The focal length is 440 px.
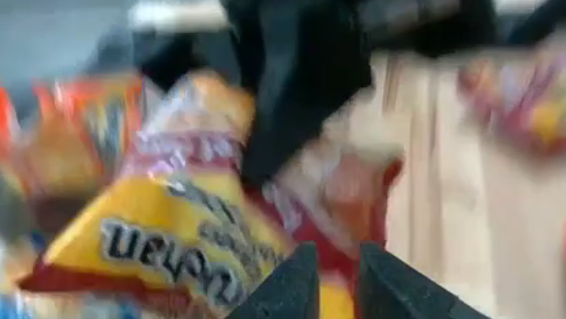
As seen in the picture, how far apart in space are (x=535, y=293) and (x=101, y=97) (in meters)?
0.381

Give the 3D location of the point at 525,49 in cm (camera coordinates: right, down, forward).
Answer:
(25.1, -11.3, 45.3)

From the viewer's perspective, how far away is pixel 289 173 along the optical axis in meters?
0.181

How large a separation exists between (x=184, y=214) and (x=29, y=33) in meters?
3.478

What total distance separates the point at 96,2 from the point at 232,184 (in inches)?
139.39

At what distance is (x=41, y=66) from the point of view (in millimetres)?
2686

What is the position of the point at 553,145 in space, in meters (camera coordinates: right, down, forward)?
(0.212, -0.011, 0.338)

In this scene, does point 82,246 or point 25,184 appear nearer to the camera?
point 82,246

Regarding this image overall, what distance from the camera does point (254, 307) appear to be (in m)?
0.070

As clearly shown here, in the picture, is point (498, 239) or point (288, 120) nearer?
point (288, 120)

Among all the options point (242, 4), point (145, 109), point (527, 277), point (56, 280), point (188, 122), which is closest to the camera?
point (56, 280)

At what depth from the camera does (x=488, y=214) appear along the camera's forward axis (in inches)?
12.71

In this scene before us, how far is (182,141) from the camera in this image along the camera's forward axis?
0.165 meters

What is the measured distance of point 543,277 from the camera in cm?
27.9

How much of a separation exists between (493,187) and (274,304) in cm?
31.7

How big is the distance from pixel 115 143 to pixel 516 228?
33.0cm

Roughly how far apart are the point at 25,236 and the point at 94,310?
5.30 inches

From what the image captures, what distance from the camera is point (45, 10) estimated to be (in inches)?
130.51

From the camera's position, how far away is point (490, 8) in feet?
0.558

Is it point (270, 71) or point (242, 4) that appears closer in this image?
point (270, 71)

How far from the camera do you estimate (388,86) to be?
0.461 metres

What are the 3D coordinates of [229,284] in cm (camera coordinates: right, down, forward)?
(-1.9, 4.4, 15.4)

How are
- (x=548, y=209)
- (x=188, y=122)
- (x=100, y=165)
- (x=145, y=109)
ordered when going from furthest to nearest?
(x=145, y=109) > (x=100, y=165) > (x=548, y=209) > (x=188, y=122)
